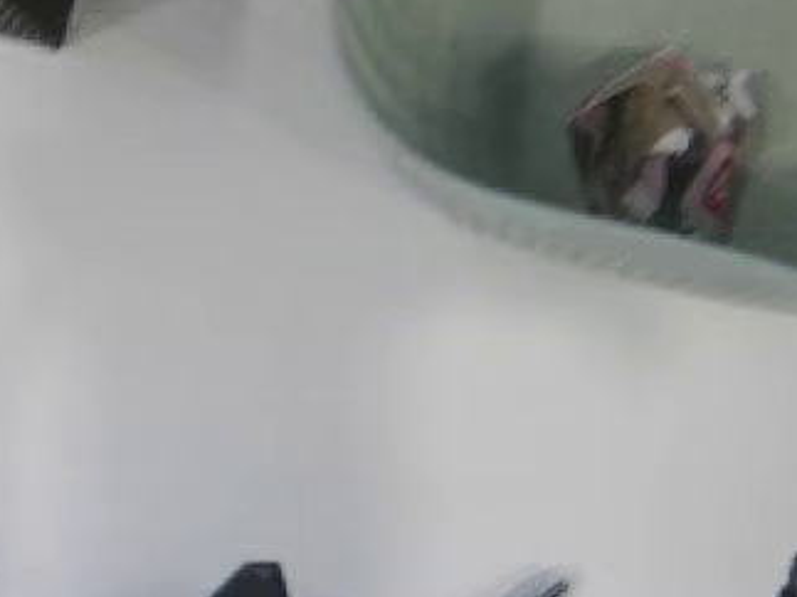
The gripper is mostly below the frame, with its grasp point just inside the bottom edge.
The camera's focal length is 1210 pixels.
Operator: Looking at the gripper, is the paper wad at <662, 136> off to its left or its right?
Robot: right
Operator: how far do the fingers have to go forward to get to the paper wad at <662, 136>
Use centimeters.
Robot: 18.4
